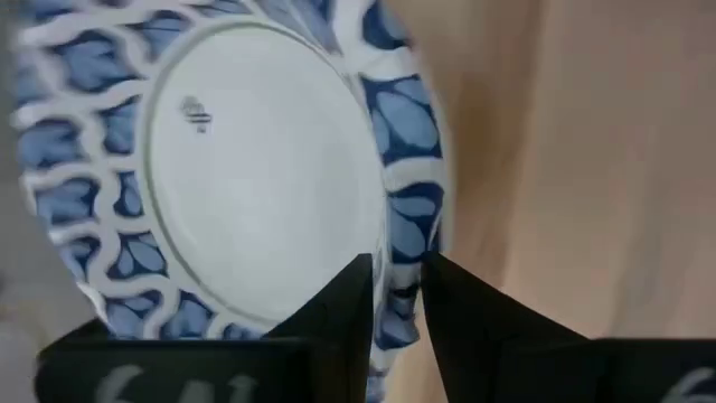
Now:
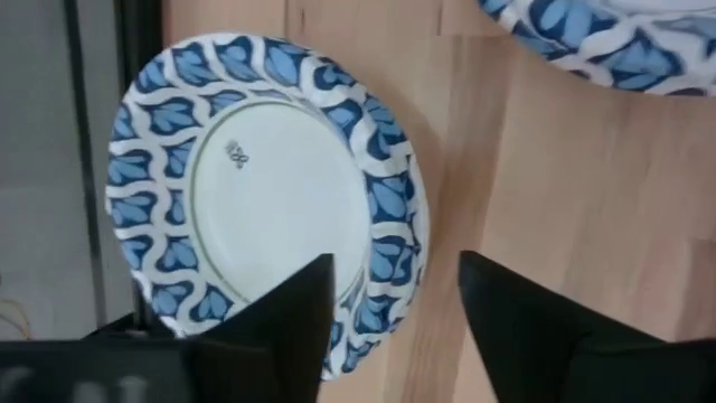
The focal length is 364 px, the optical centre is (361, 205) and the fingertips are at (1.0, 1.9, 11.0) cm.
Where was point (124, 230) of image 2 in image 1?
[59, 231]
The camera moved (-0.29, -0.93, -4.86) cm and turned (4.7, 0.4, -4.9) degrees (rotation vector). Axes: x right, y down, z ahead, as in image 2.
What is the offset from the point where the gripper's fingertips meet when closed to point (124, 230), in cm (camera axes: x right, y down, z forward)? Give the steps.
Match in image 1: (59, 231)
Lens distortion: small
With the camera's turn undone = (59, 231) rotated by (-4.7, -0.4, 4.9) degrees = (50, 235)
Parallax in x = 50 - 124 = -74 px
Pixels from centre = 50 - 361 = -311 px
Depth = (focal length * move right - pixels from centre * move ahead) / parallax = (364 * (-0.29) - (-311) * (-4.86)) / (-74) = (-105.56 - 1511.46) / (-74) = -1617.02 / (-74) = 21.9 cm
Right of the camera = (x - centre x) * depth / focal length = (124 - 361) * 21.9 / 364 = -14.3 cm
Down from the camera = (y - centre y) * depth / focal length = (230 - 205) * 21.9 / 364 = 1.5 cm
From the fingertips = (right, down, depth) - fingertips = (-14.3, 1.5, 21.9) - (1.0, 1.9, 11.0) = (-15.3, -0.4, 10.9) cm
Is that point where the fingertips would close? no
